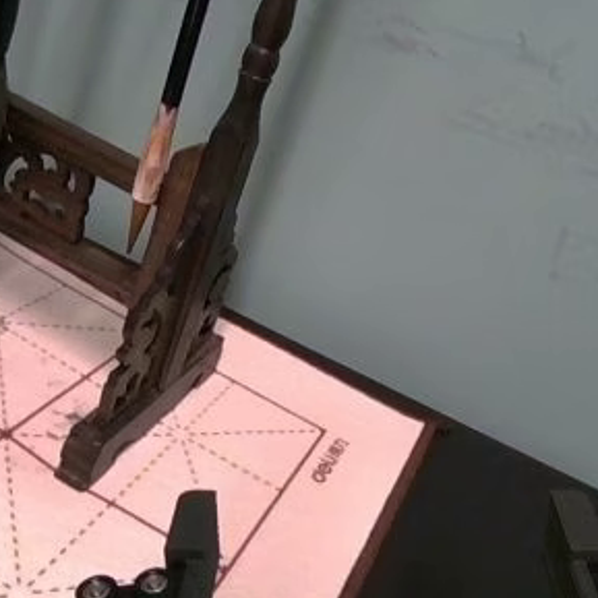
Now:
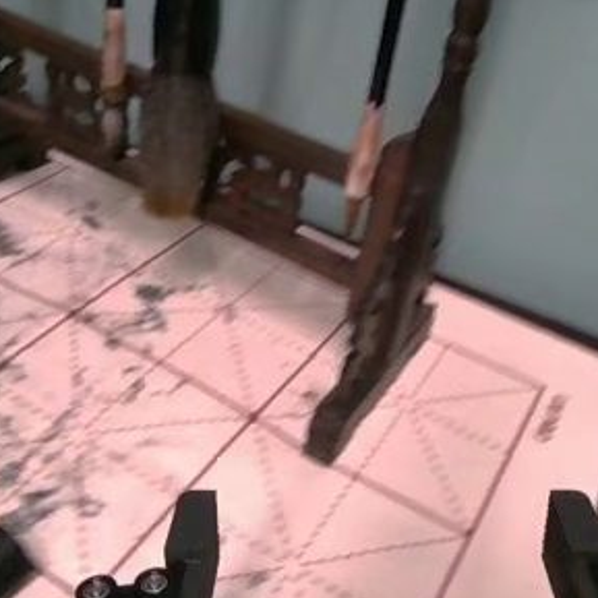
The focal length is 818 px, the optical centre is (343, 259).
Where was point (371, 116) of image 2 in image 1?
[163, 119]
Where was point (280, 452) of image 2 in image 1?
[29, 472]
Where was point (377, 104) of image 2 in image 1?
[170, 107]
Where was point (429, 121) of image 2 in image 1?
[221, 129]
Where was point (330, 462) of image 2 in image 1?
[84, 487]
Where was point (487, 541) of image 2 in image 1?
[243, 577]
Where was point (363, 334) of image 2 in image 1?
[133, 346]
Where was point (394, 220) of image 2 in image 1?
[178, 229]
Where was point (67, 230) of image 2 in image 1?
out of view
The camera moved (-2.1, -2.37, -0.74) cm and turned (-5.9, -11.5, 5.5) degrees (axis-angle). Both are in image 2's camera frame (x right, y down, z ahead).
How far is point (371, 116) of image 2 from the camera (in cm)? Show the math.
Match in image 1: (163, 119)
Lens distortion: small
With the camera's turn undone = (163, 119) rotated by (5.9, 11.5, -5.5) degrees = (311, 45)
Parallax in y = 45 - 116 = -71 px
Pixels from centre = 45 - 259 = -214 px
Depth = (focal length * move down - pixels from centre * move ahead) / parallax = (818 * (-2.37) - (-214) * (-0.74)) / (-71) = (-1938.66 - 158.36) / (-71) = -2097.02 / (-71) = 29.5 cm
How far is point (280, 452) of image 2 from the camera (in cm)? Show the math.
Match in image 1: (29, 472)
Lens distortion: small
With the camera's turn undone = (29, 472) rotated by (5.9, 11.5, -5.5) degrees = (227, 395)
Parallax in y = 395 - 452 = -57 px
Pixels from centre = 395 - 259 = 136 px
Depth = (focal length * move down - pixels from centre * move ahead) / parallax = (818 * (-2.37) - 136 * (-0.74)) / (-57) = (-1938.66 - (-100.64)) / (-57) = -1838.02 / (-57) = 32.2 cm
